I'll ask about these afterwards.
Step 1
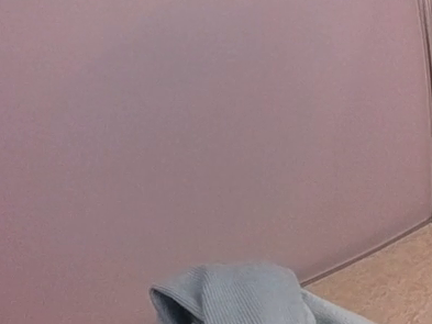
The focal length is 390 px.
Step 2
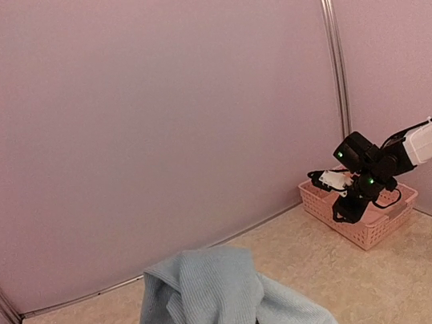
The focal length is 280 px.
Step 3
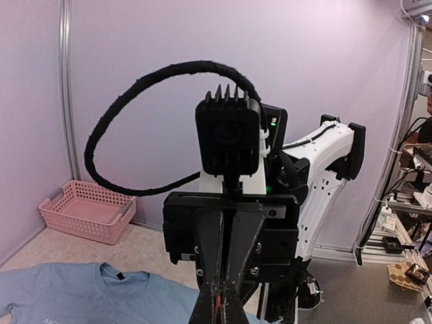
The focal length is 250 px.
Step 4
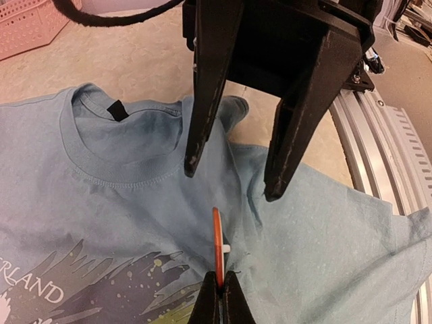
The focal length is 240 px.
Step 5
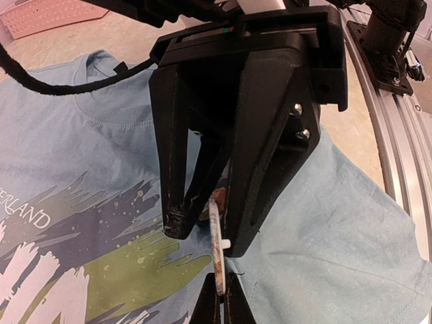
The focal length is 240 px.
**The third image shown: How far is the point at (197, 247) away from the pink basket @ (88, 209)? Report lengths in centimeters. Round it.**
around 82 centimeters

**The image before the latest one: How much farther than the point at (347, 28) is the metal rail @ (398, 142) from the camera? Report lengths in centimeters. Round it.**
around 15 centimeters

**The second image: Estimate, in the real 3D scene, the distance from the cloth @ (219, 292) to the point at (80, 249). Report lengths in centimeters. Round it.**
around 68 centimeters

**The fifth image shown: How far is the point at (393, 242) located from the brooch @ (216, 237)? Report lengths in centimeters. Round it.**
around 16 centimeters

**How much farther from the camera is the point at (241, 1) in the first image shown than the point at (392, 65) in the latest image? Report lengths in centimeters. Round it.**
39 centimeters

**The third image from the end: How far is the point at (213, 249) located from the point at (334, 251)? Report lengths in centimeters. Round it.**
around 73 centimeters

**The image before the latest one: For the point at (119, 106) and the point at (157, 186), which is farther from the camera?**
the point at (119, 106)

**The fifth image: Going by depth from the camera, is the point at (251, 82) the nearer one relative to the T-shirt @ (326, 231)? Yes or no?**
yes

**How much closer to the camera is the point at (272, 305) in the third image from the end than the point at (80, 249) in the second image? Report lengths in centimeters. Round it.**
11 centimeters

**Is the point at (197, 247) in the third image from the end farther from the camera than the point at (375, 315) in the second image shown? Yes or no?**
no

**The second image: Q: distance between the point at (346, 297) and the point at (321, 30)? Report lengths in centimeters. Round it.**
around 76 centimeters

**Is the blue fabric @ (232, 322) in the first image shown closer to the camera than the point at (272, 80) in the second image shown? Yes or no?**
yes

